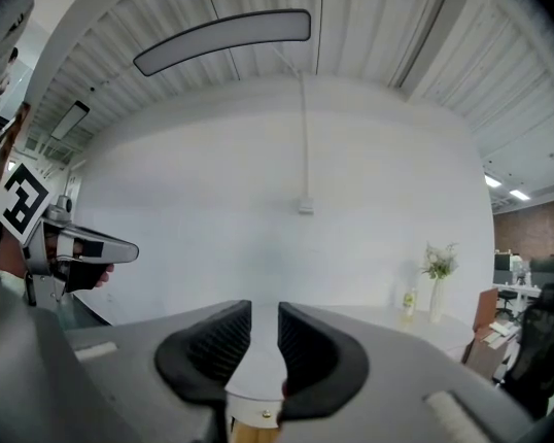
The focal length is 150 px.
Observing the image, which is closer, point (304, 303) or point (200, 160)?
point (304, 303)

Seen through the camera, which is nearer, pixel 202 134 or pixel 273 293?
pixel 273 293

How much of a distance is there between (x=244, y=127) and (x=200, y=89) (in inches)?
32.16

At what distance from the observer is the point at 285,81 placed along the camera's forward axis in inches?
43.21

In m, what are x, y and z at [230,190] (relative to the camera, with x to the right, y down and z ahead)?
(-0.304, -0.206, 0.976)

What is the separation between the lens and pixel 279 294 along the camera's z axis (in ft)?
2.82

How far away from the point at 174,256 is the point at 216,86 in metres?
1.57

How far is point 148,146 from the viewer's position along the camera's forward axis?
1.12m

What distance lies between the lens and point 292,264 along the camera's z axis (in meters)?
0.88

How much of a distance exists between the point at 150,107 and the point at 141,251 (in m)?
1.61

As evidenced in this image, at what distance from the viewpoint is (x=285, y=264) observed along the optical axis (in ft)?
2.90

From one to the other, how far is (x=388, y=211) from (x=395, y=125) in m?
0.74

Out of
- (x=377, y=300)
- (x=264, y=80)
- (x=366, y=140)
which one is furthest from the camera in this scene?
(x=264, y=80)

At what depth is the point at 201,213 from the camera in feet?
3.18

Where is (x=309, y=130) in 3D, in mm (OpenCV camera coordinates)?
(232, -638, 1001)

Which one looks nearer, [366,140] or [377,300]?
[377,300]

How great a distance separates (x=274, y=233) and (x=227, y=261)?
13.38 inches

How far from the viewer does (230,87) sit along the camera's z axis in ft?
3.73

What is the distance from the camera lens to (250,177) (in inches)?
38.47

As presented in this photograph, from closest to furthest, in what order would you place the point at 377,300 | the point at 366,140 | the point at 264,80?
the point at 377,300 → the point at 366,140 → the point at 264,80

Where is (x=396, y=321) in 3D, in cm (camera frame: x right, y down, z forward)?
(59.5, 48.3, 57.9)

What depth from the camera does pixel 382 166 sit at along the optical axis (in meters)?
0.93

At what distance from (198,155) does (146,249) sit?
0.84 metres
